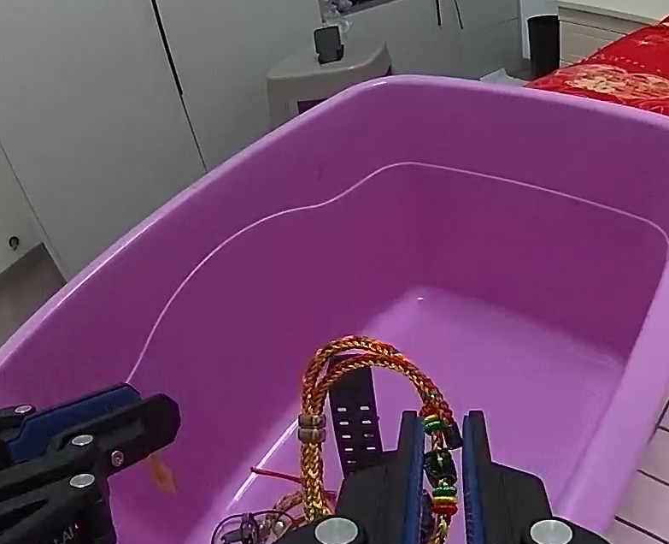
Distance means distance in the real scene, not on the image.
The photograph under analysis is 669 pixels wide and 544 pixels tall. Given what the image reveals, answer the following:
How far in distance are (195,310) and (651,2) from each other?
184.2cm

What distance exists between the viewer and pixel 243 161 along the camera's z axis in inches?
11.90

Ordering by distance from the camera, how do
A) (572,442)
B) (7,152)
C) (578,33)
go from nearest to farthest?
1. (572,442)
2. (7,152)
3. (578,33)

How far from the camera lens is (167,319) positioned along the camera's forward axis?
0.940 feet

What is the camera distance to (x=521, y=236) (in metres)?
0.351

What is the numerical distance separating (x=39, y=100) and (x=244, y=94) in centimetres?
60.9

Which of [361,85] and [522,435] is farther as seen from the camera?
[361,85]

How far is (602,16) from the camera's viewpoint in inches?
54.15

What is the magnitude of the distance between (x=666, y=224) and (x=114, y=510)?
360 mm

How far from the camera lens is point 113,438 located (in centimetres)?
14.8

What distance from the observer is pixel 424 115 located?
35.5 centimetres

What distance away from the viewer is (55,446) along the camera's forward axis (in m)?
0.136

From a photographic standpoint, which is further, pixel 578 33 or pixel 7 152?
pixel 578 33

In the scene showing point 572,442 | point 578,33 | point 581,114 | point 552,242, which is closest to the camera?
point 581,114

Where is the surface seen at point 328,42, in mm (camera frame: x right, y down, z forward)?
(-35, -573, 1234)

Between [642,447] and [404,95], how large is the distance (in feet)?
0.967

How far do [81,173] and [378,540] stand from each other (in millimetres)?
1449

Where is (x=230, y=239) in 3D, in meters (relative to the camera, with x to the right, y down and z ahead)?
(-0.062, -0.020, 0.308)

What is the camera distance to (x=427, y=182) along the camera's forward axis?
38.4cm

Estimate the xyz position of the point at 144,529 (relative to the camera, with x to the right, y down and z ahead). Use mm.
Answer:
(-124, 153, 282)

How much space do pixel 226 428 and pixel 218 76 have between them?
51.17 inches

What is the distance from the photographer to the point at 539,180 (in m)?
0.320

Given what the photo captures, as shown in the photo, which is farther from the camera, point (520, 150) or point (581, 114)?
point (520, 150)
